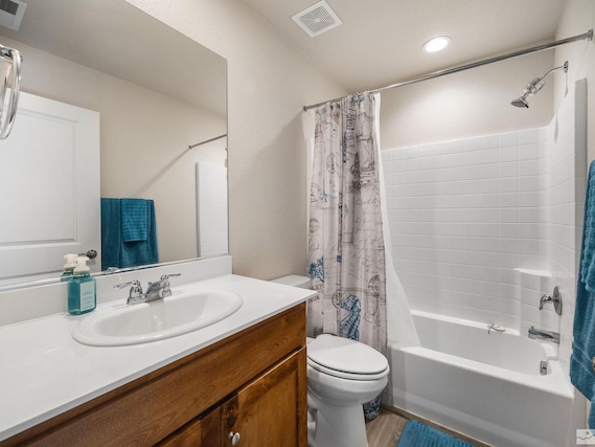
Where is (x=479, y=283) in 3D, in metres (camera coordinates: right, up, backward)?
(1.39, -0.45, -2.02)

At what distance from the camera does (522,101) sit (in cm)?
152

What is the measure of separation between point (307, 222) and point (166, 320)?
3.91 ft

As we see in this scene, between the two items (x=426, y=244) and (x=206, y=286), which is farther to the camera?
(x=426, y=244)

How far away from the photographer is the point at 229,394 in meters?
0.79

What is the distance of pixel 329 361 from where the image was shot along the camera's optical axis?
4.36 ft

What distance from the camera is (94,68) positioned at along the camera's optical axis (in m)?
1.01

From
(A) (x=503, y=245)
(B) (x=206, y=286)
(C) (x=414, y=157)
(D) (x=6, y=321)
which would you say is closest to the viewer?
(D) (x=6, y=321)

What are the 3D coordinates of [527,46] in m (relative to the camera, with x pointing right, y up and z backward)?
(1.67, 1.28, -1.92)

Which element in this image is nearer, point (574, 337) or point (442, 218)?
point (574, 337)

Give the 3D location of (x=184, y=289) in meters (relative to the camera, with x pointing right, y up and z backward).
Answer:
(-0.48, -0.28, -1.18)

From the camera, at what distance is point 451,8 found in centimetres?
154

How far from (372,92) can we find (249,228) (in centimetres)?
113

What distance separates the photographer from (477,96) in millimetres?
2087

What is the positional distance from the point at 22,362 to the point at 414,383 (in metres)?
1.76

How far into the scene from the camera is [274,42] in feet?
5.65

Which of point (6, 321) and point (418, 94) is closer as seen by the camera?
point (6, 321)

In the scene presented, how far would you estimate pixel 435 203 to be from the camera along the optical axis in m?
2.20

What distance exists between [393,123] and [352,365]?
2085mm

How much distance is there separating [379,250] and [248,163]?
0.92m

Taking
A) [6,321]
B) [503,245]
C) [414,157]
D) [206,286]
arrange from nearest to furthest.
[6,321]
[206,286]
[503,245]
[414,157]

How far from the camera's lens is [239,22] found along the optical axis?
1.51 m

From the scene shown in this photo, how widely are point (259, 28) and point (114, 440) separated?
193 centimetres
